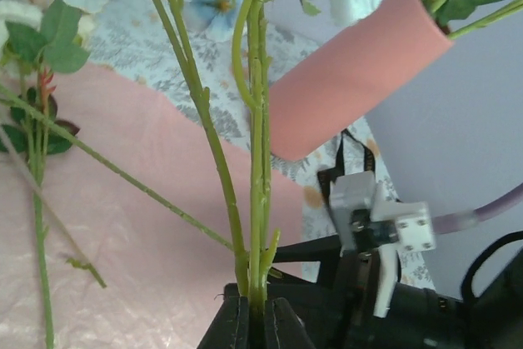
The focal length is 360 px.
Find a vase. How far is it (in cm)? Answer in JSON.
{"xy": [382, 49], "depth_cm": 41.0}
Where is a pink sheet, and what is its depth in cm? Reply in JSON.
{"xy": [130, 326], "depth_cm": 32.9}
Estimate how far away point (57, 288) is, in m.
0.304
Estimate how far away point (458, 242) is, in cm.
75.6
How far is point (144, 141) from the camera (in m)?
0.418
